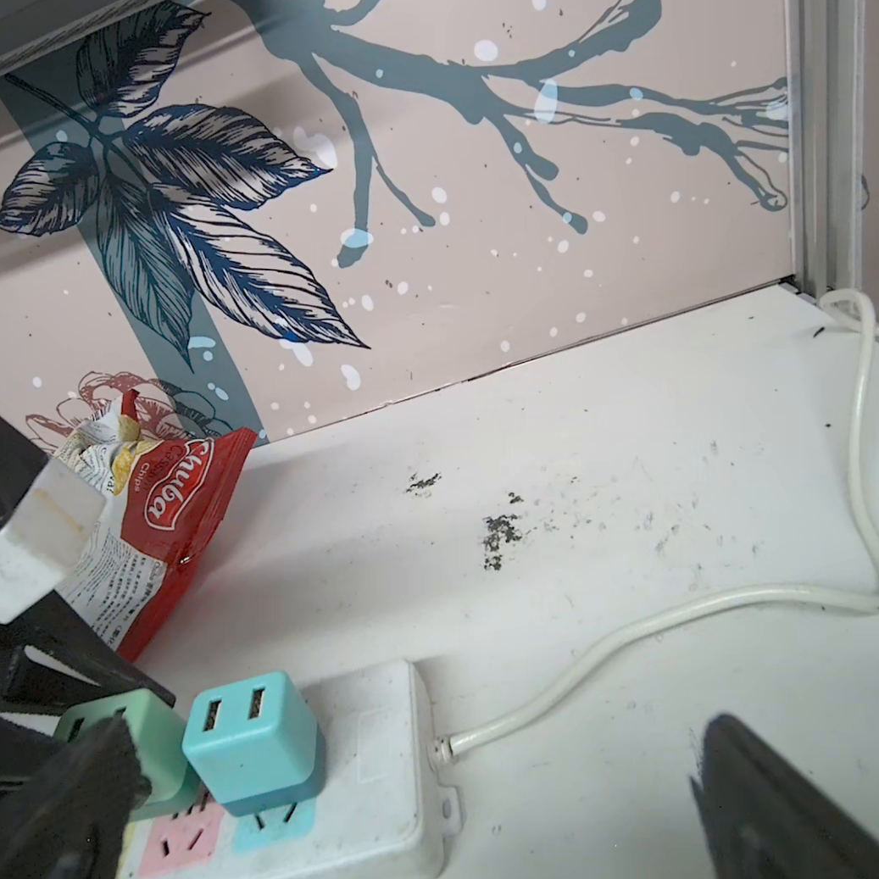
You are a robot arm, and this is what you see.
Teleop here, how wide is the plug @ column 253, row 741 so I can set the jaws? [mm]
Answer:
48 mm.
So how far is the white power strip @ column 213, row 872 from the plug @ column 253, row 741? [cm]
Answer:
5.6 cm.
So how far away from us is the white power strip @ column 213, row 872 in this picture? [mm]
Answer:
217 mm.
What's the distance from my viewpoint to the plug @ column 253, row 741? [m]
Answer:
0.208 m.
